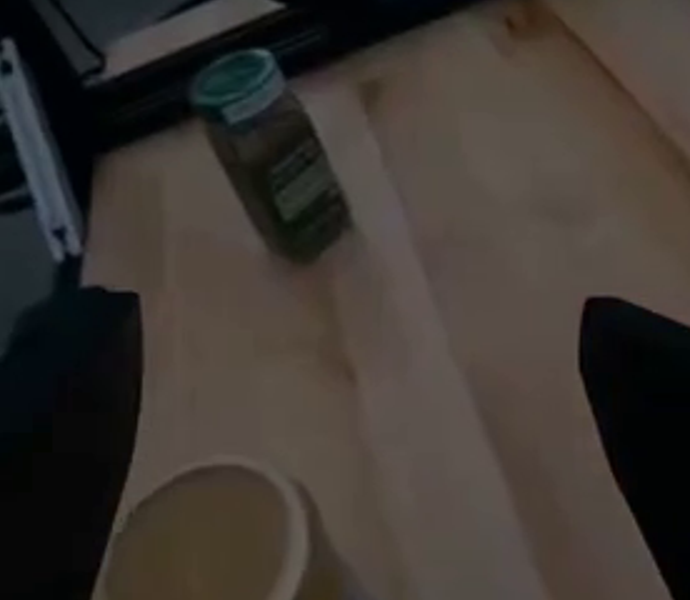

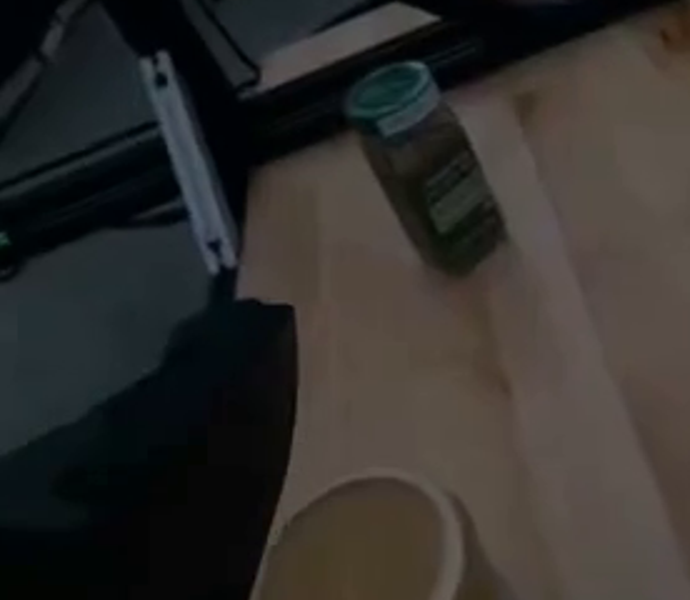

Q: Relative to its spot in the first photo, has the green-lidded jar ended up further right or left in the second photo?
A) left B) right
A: B
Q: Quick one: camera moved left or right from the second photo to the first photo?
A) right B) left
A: A
